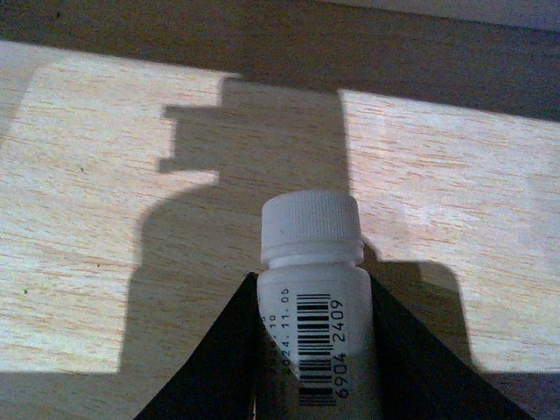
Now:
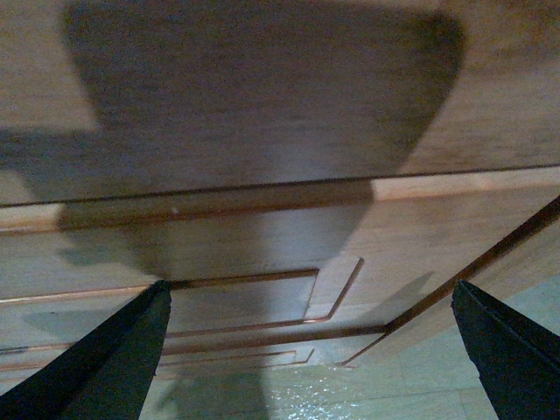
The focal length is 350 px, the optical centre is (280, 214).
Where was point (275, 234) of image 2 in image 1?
out of view
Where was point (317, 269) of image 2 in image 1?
out of view
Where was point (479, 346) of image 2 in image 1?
on the gripper
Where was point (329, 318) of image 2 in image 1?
out of view
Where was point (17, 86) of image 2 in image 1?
out of view
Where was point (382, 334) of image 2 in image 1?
out of view
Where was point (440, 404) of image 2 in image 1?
out of view
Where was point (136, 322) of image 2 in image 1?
on the gripper
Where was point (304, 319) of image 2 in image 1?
out of view
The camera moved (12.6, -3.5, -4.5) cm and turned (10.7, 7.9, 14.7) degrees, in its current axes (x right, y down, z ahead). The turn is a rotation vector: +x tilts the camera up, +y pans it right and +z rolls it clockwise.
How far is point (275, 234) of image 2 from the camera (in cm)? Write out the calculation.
In image 1: out of view, so can't triangulate
Depth by eye ≈ 7.7 cm
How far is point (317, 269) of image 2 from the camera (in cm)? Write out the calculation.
In image 1: out of view, so can't triangulate
Depth by eye ≈ 10.1 cm
